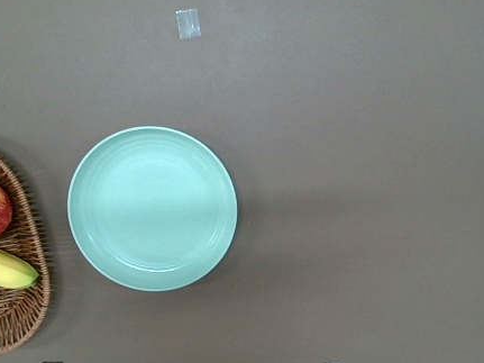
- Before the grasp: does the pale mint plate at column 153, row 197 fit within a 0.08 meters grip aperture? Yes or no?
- No
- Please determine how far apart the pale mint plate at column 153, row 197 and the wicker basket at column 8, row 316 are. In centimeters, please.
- Roughly 24.3 centimeters
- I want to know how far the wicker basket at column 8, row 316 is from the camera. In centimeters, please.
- Roughly 55.0 centimeters
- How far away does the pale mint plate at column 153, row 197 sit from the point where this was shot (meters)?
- Roughly 0.526 meters
